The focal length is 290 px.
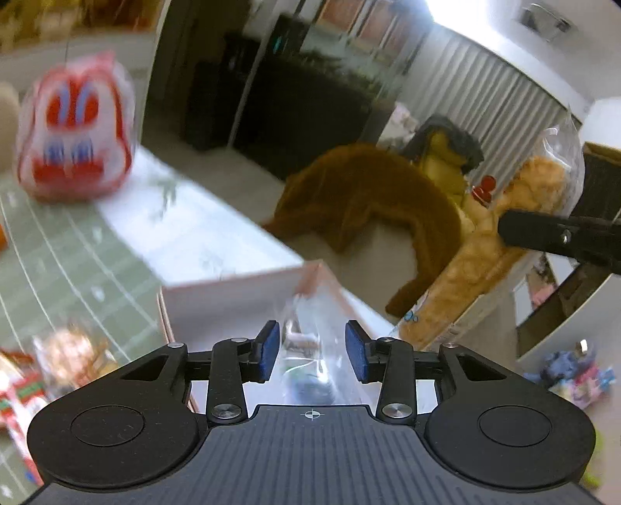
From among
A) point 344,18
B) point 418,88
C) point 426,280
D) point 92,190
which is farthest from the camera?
point 418,88

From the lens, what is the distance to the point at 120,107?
1.020 ft

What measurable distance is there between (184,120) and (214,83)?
455 mm

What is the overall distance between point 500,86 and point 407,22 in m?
1.569

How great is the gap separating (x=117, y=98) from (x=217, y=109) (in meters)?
2.021

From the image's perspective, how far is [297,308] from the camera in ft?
1.210

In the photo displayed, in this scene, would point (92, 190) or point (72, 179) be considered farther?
point (92, 190)

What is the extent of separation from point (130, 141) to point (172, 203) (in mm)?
124

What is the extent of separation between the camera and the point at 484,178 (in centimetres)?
297.3

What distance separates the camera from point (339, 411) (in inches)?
2.41

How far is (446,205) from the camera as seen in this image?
63.3 centimetres

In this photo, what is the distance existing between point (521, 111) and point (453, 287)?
14.447 ft

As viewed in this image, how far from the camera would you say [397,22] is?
2564mm

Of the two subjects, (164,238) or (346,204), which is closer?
(164,238)

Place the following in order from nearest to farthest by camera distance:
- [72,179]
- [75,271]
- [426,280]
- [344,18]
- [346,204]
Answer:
[75,271] < [72,179] < [426,280] < [346,204] < [344,18]

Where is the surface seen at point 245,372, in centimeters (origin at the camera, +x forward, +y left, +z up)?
(9.5, 2.3, -4.1)

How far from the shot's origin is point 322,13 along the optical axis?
1939 mm

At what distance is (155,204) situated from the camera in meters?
0.402

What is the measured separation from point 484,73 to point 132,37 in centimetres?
415.9

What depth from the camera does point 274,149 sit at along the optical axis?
85.62 inches

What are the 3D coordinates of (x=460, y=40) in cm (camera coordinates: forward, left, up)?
(284.8, -211.0, 305.8)

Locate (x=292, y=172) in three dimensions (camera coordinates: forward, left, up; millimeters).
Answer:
(2175, 141, 643)

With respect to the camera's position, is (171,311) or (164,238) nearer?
(171,311)
